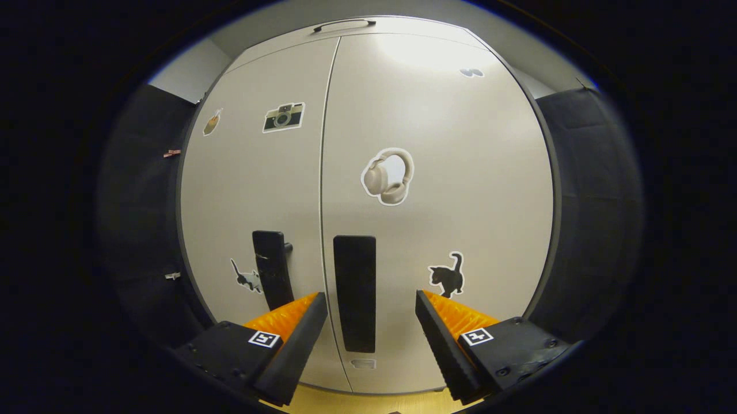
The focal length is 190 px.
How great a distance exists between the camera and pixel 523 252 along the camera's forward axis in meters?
0.143

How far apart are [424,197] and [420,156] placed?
0.133 ft

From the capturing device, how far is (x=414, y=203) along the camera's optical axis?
5.95 inches

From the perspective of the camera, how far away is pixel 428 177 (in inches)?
5.88

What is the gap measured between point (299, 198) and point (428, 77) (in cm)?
20.2

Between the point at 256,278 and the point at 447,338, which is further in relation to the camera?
the point at 256,278

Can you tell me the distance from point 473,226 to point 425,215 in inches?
1.88

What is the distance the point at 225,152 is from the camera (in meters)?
0.164

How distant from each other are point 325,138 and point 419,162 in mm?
89

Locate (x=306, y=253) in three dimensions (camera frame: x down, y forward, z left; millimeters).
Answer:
(44, 161, 59)

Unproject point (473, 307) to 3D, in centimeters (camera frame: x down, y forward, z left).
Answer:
(11.8, 15.1, -11.2)

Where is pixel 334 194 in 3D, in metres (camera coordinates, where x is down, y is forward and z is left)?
(-0.017, 0.156, 0.031)

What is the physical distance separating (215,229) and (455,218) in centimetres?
27.1

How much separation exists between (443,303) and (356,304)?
7.0cm

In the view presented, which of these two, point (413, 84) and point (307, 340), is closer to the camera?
point (307, 340)

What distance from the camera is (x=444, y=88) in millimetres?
143

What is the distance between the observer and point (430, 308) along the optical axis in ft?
0.340

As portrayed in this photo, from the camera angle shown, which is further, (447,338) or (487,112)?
(487,112)

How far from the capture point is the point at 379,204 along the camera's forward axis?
0.504 feet

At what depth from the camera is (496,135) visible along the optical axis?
0.461 ft

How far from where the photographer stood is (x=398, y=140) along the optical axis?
0.491ft
